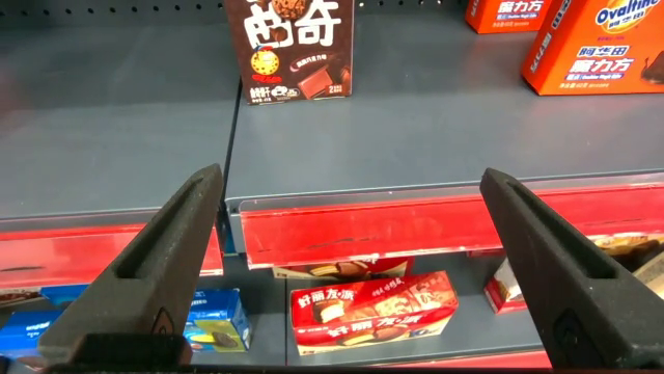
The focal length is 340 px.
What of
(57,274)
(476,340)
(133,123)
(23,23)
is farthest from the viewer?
(476,340)

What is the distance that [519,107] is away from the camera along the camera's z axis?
10.86 inches

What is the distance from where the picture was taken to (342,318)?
47.7 cm

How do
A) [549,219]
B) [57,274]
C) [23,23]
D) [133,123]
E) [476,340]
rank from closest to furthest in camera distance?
[549,219] → [57,274] → [133,123] → [23,23] → [476,340]

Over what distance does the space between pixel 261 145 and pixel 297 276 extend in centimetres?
42.8

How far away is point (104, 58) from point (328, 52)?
0.257 m

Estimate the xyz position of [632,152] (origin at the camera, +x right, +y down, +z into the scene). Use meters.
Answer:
(0.211, -0.024, 0.238)

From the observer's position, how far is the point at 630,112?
0.891 feet

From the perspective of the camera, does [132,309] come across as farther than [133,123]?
No

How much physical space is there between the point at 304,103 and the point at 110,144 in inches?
5.88

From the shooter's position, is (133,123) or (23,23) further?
(23,23)

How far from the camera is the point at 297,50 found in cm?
24.7

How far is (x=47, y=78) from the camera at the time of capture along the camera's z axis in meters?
0.325

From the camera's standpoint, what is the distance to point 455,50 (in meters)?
0.350

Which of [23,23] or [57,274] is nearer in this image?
[57,274]

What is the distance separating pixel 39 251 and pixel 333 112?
0.215m

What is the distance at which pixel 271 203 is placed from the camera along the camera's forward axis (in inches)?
8.19

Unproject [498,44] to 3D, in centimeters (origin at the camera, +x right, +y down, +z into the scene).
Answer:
(17.9, -15.2, 36.3)

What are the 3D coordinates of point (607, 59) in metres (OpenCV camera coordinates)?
(0.217, -0.099, 0.266)

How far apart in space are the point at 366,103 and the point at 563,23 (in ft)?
0.507

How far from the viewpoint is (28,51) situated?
37.0 centimetres

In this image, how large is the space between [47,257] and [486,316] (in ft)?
2.012

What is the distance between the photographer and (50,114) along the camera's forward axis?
0.928ft
